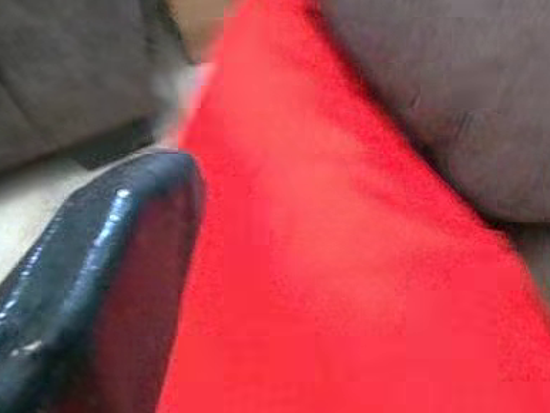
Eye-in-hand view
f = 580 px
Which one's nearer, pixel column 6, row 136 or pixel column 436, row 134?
pixel column 436, row 134
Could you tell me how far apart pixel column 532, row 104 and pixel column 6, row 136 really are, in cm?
81.9
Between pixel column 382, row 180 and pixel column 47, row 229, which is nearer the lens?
pixel column 47, row 229
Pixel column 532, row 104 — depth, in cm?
19.8
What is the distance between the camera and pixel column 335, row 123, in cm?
23.9
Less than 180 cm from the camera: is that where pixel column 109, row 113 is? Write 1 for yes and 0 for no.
1
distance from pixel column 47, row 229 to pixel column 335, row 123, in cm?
18.1
